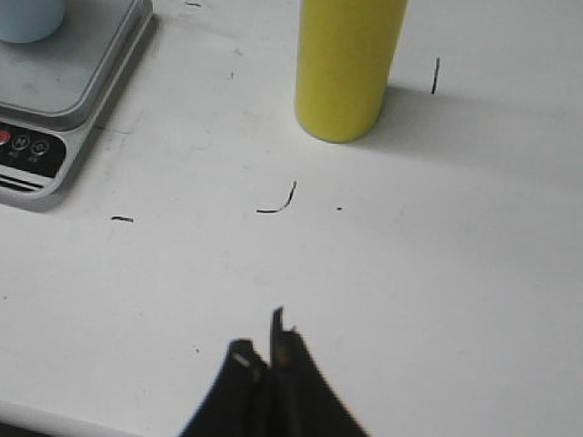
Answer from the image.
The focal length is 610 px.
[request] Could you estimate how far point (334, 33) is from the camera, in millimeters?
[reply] 352 millimeters
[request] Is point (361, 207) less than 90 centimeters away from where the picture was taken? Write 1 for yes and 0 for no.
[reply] 1
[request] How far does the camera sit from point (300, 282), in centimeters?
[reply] 38.7 centimeters
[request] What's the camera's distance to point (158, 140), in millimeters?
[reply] 439 millimeters
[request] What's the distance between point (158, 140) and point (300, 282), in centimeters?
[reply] 15.1 centimeters
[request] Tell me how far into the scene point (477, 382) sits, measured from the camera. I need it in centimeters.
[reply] 35.9 centimeters
